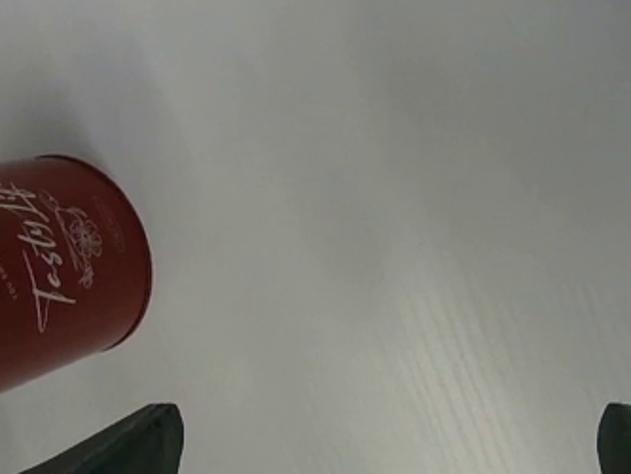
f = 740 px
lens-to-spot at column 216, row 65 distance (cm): 28.5
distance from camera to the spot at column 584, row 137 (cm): 23.1
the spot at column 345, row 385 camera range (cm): 28.3
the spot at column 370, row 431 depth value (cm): 28.1
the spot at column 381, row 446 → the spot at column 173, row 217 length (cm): 12.2
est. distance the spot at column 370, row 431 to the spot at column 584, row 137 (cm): 13.4
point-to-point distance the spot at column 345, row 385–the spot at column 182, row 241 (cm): 8.7
